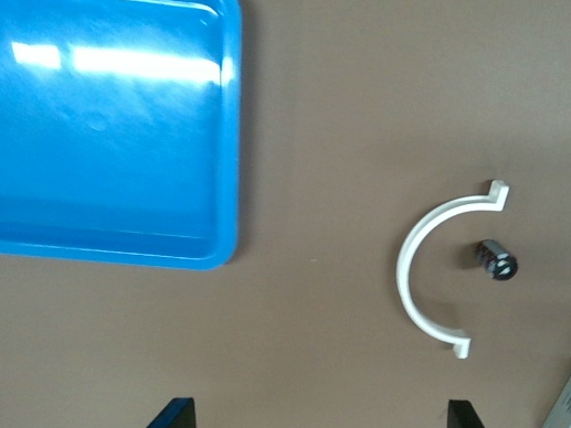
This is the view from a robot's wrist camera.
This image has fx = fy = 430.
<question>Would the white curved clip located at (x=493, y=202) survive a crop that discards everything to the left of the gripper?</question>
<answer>Yes</answer>
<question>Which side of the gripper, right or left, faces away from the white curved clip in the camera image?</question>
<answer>Left</answer>
